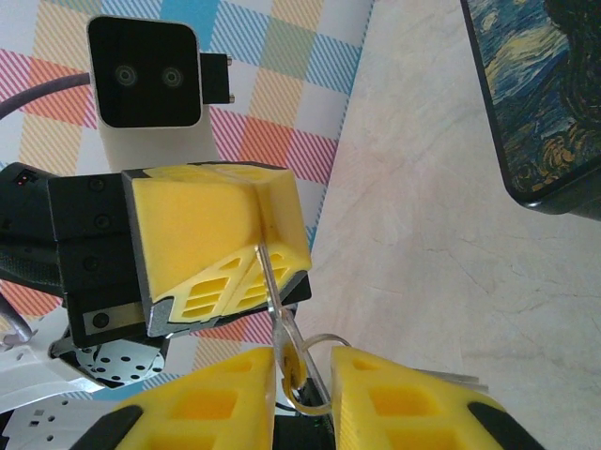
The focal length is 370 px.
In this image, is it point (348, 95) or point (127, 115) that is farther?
point (348, 95)

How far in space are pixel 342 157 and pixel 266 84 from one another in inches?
7.78

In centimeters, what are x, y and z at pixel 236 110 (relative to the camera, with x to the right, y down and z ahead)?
(-10.7, -20.8, 66.0)

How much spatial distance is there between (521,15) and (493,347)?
0.19 metres

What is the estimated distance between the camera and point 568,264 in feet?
0.67

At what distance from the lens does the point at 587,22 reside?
0.421ft

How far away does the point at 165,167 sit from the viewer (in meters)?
0.13

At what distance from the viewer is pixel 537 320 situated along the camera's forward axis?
21.6cm

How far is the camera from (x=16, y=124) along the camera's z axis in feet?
1.91

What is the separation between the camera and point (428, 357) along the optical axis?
0.996 feet

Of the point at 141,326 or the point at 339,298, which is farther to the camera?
the point at 339,298

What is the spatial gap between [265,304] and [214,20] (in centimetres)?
63.3

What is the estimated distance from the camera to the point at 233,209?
9.0cm

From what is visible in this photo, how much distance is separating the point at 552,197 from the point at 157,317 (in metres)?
0.14

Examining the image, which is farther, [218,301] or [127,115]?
[127,115]

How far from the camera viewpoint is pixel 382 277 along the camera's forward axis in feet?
1.33

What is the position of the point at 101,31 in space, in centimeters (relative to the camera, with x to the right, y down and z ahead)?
(-7.3, -7.3, 13.7)

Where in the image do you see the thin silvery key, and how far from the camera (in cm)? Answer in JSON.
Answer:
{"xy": [279, 319], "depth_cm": 9.2}
